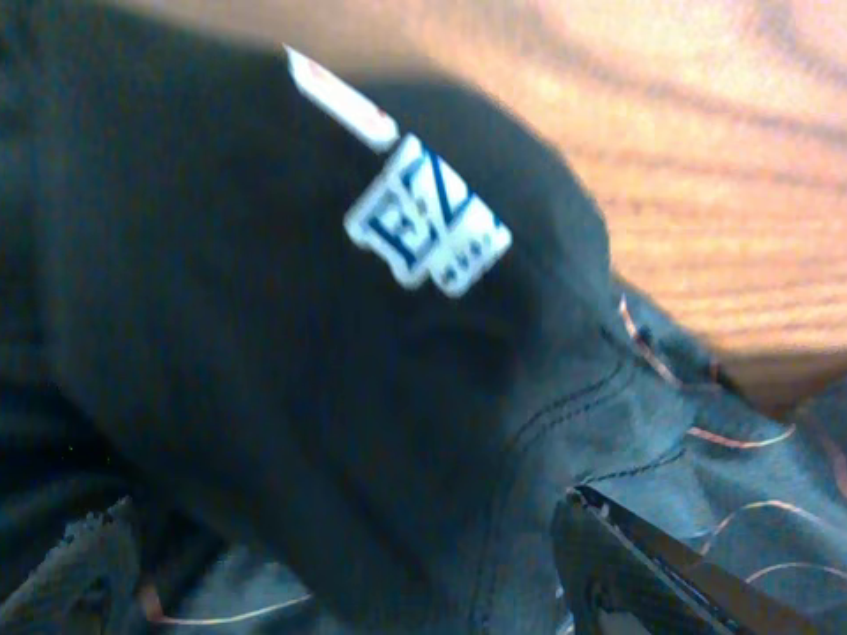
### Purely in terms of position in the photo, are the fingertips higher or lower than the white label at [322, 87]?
In the photo, the fingertips appear lower than the white label at [322, 87].

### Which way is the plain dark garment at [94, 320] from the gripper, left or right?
I'm going with left.

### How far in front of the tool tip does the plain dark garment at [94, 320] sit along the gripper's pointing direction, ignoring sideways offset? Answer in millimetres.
21 mm or so.

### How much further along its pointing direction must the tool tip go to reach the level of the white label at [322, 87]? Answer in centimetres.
4 cm or so.

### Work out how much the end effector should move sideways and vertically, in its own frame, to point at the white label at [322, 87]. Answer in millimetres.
In the end effector's frame, pointing the fingers straight at the white label at [322, 87] calls for a shift of 4 mm to the left and 64 mm up.

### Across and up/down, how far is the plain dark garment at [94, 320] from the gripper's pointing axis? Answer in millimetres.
You'd move 45 mm to the left and 27 mm up.

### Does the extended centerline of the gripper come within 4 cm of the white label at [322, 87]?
No

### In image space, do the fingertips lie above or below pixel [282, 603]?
In the photo, the fingertips are above pixel [282, 603].

